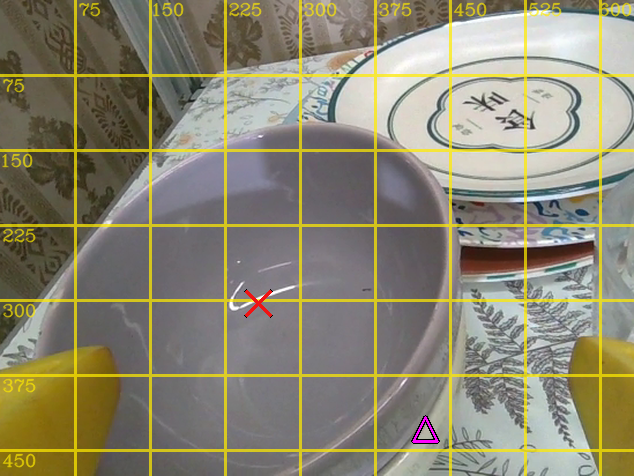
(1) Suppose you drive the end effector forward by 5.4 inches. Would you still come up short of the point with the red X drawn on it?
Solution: no
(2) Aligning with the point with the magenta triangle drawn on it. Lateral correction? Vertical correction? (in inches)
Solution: Roughly 0.7 inches right and 0.6 inches down.
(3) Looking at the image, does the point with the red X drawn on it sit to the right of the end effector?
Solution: no
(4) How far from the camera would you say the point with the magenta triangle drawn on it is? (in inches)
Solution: Somewhere near 3.9 inches.
